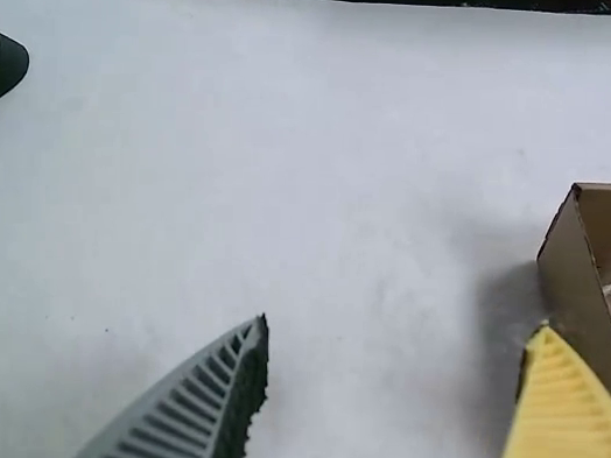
1. Distance from camera to the spot at pixel <82, 403>: does it exceed 40 cm? Answer in JSON.
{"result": false}
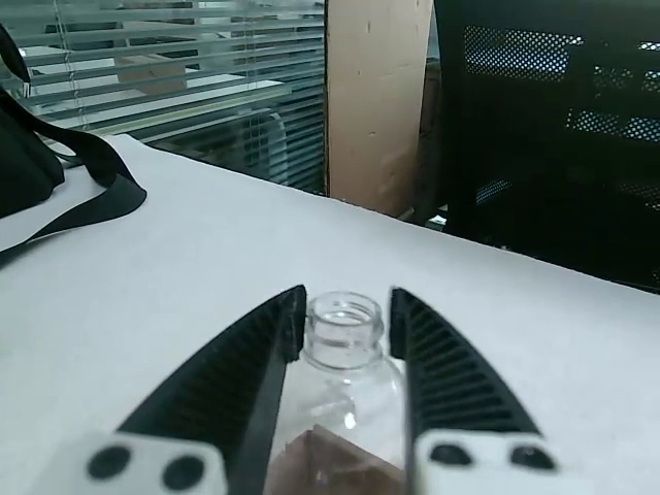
2. Distance from camera to the spot at pixel <408, 68>: does it exceed 50 cm? Answer in JSON.
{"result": true}
